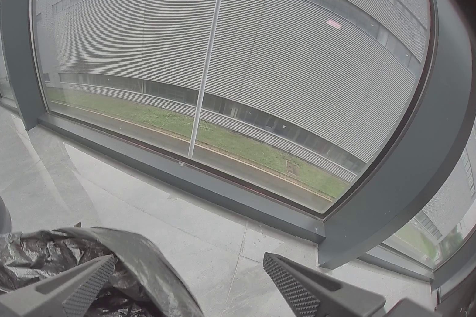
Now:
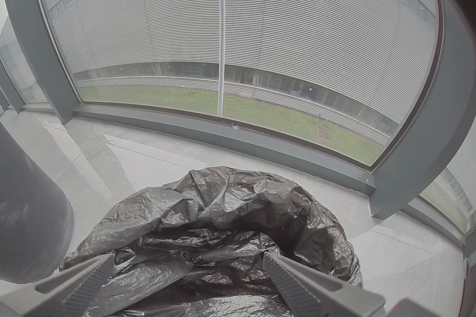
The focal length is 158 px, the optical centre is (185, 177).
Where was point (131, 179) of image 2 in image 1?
[68, 204]
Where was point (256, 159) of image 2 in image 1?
[198, 200]
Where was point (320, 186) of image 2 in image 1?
[262, 232]
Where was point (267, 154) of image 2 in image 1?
[210, 196]
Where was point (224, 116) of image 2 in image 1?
[174, 151]
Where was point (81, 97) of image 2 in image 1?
[49, 105]
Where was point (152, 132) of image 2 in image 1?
[103, 156]
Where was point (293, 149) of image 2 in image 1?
[239, 193]
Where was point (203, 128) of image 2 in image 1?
[151, 161]
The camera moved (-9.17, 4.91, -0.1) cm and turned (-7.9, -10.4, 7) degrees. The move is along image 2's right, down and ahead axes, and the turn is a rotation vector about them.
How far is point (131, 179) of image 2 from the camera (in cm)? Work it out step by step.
Same point in image 1: (68, 204)
Lens distortion: too large to triangulate
Estimated depth ≈ 46.0 cm
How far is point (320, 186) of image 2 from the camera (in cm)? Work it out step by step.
Same point in image 1: (262, 232)
Lens distortion: too large to triangulate
Estimated depth ≈ 39.7 cm
